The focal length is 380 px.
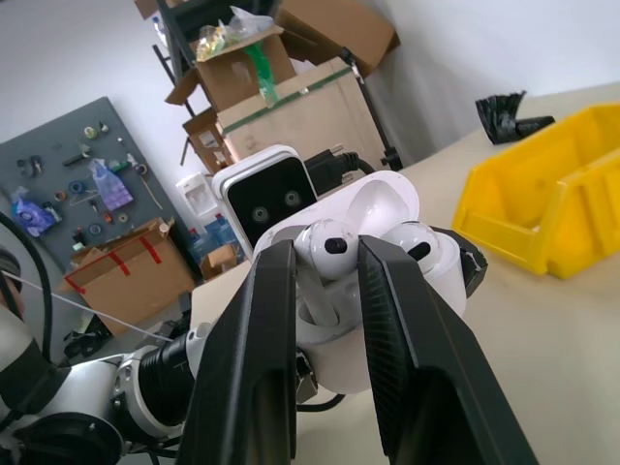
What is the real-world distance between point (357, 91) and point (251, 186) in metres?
0.949

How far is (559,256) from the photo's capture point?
0.283m

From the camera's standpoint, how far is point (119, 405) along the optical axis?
0.253 m

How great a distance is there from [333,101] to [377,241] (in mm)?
1018

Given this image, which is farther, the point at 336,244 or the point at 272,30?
the point at 272,30

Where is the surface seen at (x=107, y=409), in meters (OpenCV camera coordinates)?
(-0.133, 0.120, 0.253)

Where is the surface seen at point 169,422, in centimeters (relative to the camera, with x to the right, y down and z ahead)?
(-9.3, 13.1, 25.8)

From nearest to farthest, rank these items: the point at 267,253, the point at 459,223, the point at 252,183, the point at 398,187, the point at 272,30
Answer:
1. the point at 267,253
2. the point at 398,187
3. the point at 252,183
4. the point at 459,223
5. the point at 272,30

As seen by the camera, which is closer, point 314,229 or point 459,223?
point 314,229

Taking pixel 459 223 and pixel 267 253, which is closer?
pixel 267 253

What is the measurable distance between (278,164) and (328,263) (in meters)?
0.107

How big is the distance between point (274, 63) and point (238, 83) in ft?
0.358

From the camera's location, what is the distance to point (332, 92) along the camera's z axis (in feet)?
3.407

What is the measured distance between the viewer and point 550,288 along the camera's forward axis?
0.287 metres

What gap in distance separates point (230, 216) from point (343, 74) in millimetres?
952

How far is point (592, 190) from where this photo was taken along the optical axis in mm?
269

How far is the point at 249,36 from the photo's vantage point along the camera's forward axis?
940mm

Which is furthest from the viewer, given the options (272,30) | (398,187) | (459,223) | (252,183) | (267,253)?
(272,30)

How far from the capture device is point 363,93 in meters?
1.057

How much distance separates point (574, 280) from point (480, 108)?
0.487 meters

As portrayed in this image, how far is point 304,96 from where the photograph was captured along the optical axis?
1027 mm

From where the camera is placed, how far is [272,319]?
0.065 metres

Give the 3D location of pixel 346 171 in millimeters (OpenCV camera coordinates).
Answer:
(24, -34, 219)
